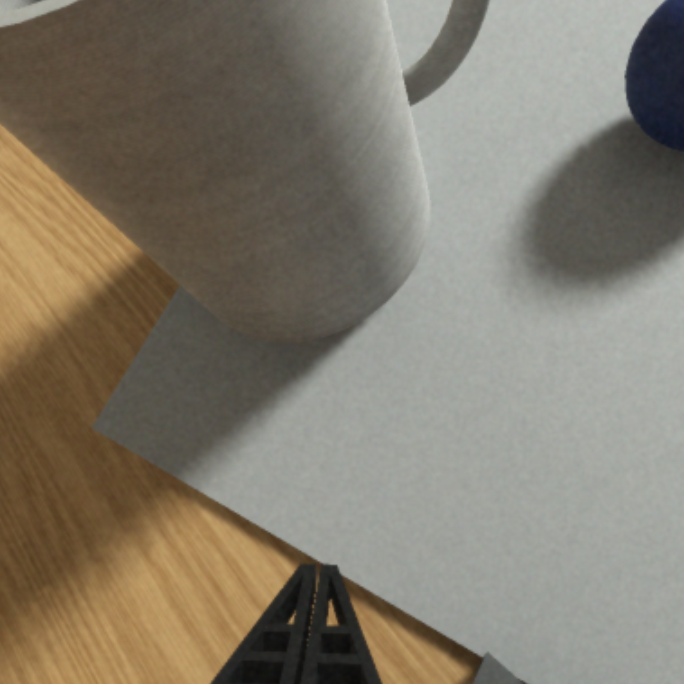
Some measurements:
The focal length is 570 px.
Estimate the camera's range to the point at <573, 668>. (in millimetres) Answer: Its depth is about 122 millimetres.
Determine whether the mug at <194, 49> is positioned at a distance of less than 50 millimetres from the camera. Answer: Nope
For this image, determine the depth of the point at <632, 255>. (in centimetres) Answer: Maybe 15.4 centimetres.
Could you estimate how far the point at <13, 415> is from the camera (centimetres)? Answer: That's 19.6 centimetres.
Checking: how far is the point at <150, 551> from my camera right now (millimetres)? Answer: The camera is 163 millimetres from the point at <150, 551>.
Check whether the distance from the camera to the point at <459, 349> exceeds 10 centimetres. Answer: Yep
